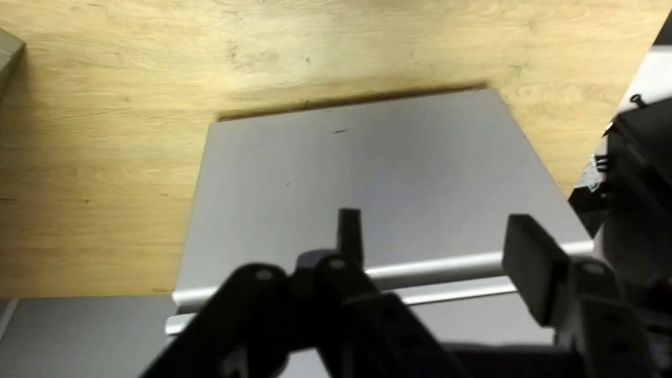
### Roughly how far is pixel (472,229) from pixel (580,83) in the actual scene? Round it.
About 12in

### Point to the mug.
Mug not visible

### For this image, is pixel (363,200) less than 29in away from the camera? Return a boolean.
True

